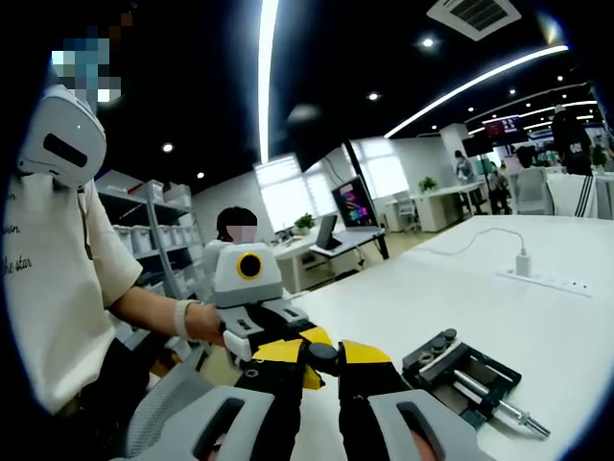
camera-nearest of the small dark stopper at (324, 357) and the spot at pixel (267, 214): small dark stopper at (324, 357)
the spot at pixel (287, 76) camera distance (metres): 2.00
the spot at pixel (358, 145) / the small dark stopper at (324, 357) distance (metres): 5.49
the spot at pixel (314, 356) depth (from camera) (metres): 0.10
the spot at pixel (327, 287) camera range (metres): 0.72
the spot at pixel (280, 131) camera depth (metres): 3.57
